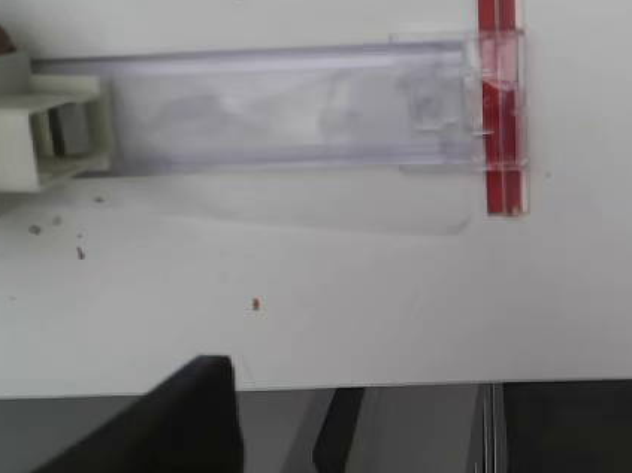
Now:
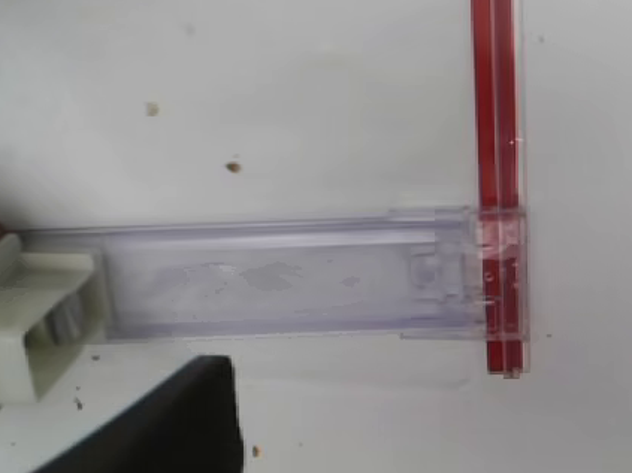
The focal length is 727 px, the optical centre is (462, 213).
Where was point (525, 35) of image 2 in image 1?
out of view
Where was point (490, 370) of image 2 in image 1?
[489, 212]
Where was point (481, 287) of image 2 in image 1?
[480, 115]
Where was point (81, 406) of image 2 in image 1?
[83, 257]
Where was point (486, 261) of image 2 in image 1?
[485, 86]
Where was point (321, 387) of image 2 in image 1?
[321, 231]
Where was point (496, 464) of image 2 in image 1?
[496, 316]
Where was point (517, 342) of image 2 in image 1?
[516, 174]
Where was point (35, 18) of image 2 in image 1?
out of view
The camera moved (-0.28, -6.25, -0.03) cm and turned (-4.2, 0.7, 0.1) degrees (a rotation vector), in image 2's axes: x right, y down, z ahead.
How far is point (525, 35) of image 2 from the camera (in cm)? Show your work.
In image 1: out of view, so can't triangulate
Estimated depth ~ 17.9 cm
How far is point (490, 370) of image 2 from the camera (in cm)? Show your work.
In image 1: (489, 212)
Lens distortion: small
Corrected for the turn = (489, 212) rotated by (4.2, -0.7, -0.1) degrees = (480, 159)
Parallax in y = 159 - 370 = -211 px
Pixels from centre = 159 - 213 = -54 px
Depth = (focal length * move down - pixels from centre * move ahead) / parallax = (727 * (-6.25) - (-54) * (-0.03)) / (-211) = (-4543.75 - 1.62) / (-211) = -4545.37 / (-211) = 21.5 cm
